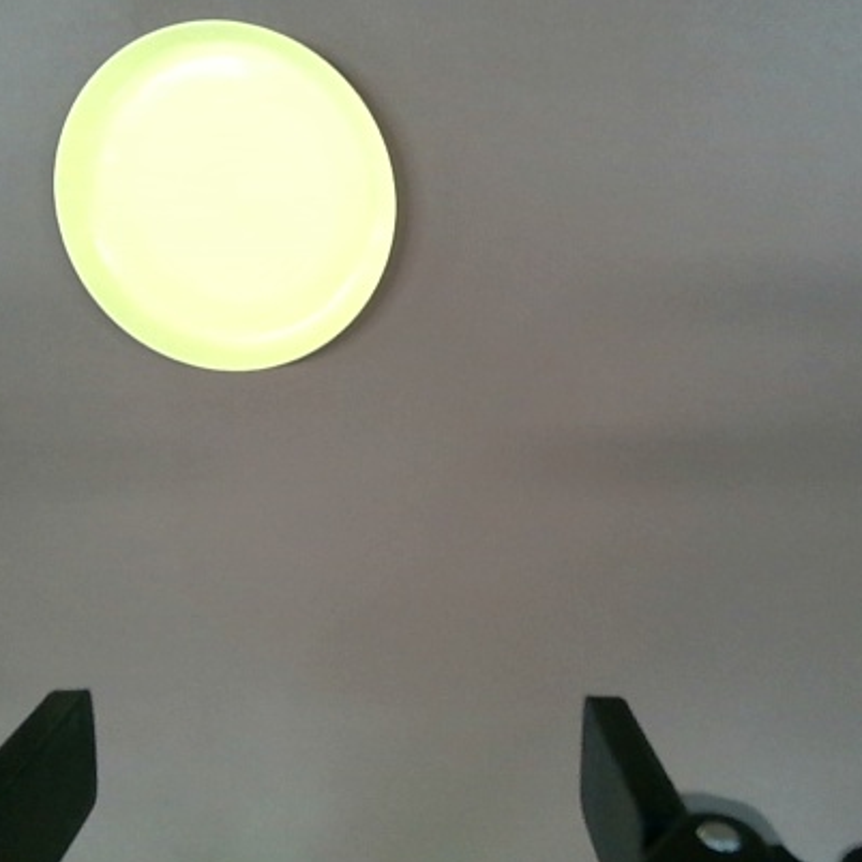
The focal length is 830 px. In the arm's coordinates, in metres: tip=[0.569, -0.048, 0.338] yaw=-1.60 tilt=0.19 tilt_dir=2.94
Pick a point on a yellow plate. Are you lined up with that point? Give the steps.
Yellow plate: at (228, 191)
Where the gripper would land: (397, 340)
Gap right in the picture: about -0.093 m
Gap up in the picture: about 0.086 m
Picture right, in the arm's axes = (cos(yaw), sin(yaw)) = (cos(-1.60), sin(-1.60)) = (-0.029, -1.000)
Picture up, in the arm's axes = (-sin(yaw), cos(yaw)) = (1.000, -0.029)
Move = gap right * picture right + gap up * picture up = -0.093 * (-0.029, -1.000) + 0.086 * (1.000, -0.029) = (0.089, 0.091) m
New position = tip + move = (0.569, -0.048) + (0.089, 0.091) = (0.658, 0.043) m
Length of the move = sqrt(0.089^2 + 0.091^2) = 0.127 m
Lined up (within 0.02 m)? 0.127 >= 0.02, so no
